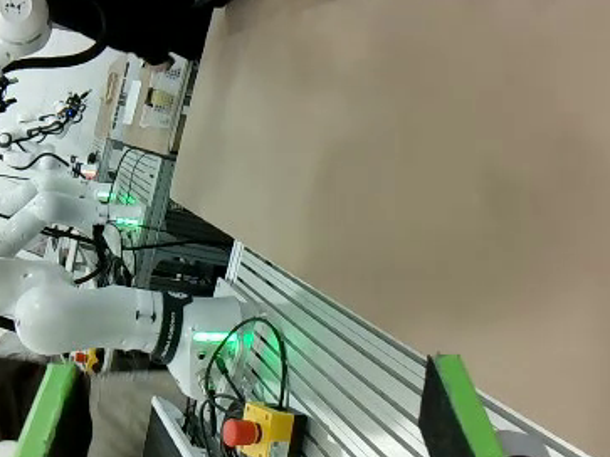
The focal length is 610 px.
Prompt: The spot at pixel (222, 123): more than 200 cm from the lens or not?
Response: no

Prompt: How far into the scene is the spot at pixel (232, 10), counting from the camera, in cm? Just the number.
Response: 103.6

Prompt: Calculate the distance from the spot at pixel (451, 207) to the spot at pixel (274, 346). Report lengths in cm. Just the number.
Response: 57.1

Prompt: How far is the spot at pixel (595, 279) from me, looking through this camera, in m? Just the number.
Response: 0.304

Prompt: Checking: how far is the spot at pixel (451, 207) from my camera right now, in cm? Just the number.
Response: 43.0

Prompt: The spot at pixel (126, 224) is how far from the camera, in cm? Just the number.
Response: 203.9

